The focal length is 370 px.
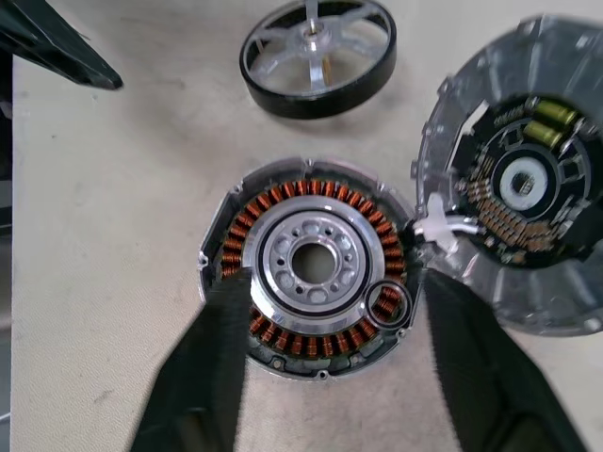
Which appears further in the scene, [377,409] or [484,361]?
[377,409]

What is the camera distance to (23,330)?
0.155 m

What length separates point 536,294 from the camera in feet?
0.359

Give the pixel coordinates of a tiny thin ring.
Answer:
(388,307)

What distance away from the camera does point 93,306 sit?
16.0 centimetres

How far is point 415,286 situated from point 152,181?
0.132m

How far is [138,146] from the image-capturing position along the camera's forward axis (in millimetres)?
190

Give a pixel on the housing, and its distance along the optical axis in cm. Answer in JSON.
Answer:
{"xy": [311, 265], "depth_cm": 15.4}

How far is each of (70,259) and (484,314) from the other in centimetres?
16.7

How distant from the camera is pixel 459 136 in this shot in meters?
0.135

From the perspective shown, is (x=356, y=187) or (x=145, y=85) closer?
(x=356, y=187)

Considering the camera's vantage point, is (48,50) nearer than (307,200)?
Yes

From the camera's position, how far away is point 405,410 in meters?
0.157

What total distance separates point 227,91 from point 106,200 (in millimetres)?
86

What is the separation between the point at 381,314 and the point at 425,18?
0.197 m

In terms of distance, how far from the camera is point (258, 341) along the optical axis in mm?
142

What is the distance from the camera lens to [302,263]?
0.505 ft

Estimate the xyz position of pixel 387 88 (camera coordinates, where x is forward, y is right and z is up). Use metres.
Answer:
(0.216, 0.051, 0.077)

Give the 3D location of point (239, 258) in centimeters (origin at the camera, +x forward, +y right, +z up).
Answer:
(15.2, -2.4, -1.5)

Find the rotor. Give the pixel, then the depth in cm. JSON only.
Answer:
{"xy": [317, 56], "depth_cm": 18.3}
